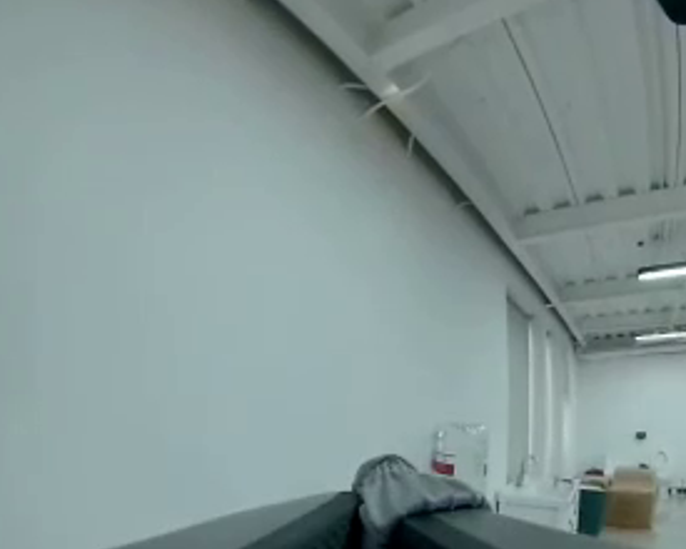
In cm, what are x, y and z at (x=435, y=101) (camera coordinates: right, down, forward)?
(53.0, -102.9, 208.9)

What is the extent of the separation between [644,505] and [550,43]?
4.802 m

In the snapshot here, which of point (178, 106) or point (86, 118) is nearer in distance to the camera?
point (86, 118)

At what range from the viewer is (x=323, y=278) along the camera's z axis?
1.428m

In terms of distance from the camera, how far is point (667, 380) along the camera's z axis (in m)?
4.014

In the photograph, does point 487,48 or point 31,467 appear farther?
point 487,48

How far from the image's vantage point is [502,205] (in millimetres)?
2873

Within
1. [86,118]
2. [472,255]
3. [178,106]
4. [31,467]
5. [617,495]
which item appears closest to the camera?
[31,467]

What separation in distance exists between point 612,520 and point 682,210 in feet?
11.724

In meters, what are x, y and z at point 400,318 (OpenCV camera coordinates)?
(0.276, 0.209, 1.784)

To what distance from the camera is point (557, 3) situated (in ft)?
4.585

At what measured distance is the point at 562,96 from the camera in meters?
1.887

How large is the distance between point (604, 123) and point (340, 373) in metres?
2.208

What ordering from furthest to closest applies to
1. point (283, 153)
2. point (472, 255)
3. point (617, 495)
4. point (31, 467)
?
point (617, 495)
point (472, 255)
point (283, 153)
point (31, 467)

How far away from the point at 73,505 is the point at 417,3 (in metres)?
2.216

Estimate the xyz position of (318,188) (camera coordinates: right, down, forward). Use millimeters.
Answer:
(-102, -350, 1516)

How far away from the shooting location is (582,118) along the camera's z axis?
78.60 inches

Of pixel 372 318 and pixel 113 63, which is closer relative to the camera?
pixel 113 63

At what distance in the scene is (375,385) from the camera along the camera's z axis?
153.4 cm

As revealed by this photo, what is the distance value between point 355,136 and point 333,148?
22.8 centimetres

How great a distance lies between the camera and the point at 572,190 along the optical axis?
2652 millimetres

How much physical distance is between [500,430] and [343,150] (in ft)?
7.603

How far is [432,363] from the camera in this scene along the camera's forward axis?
1.952 meters
